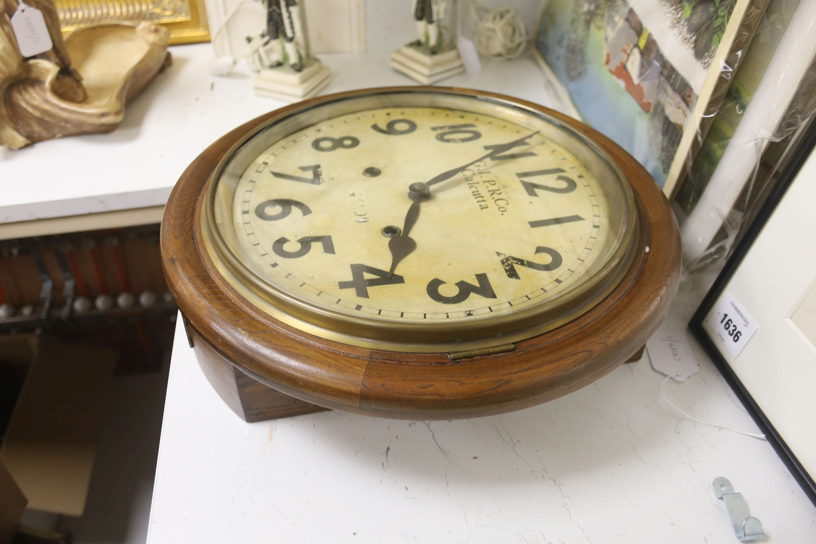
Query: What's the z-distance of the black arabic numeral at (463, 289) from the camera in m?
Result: 0.606 m
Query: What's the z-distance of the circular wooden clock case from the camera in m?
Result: 0.633 m
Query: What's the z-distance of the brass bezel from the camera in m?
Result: 0.555 m
